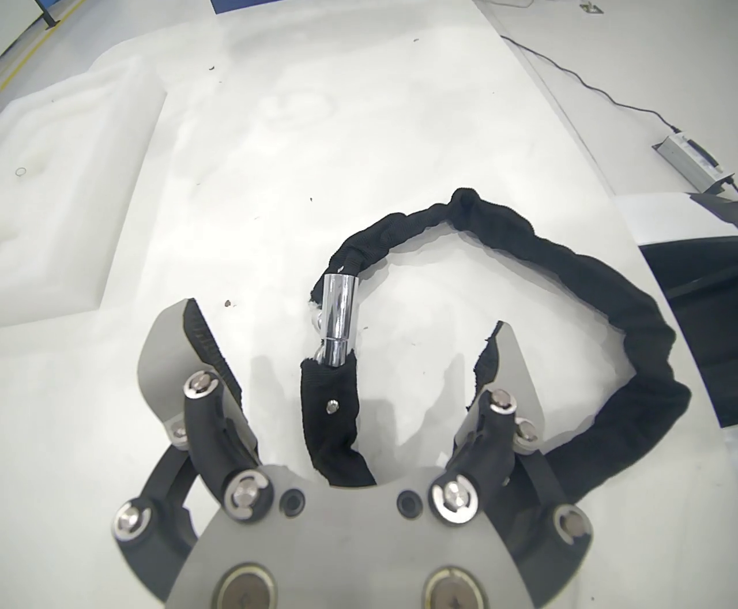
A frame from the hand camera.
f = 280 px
Q1. Kindly provide the distance between the spot at pixel [544, 517] and the spot at pixel [528, 207]. Answer in cm. Digits only.
A1. 20.6

Q2. Kindly provide the distance between the spot at pixel [175, 472] and the spot at pixel [510, 14]. Answer in cm. Digits only.
A2. 243.6

Q3. Kindly provide the distance between the spot at pixel [533, 221] and the spot at pixel [57, 299]. Answer in cm. Digits only.
A3. 34.8

Q4. So how far away from us is the spot at pixel [218, 373] in this picture, in cm? Digits only.
A4. 9.4

Q5. Where along the depth axis is the spot at pixel [175, 472], counting from the camera, in cm? Digits only.
A5. 7.6

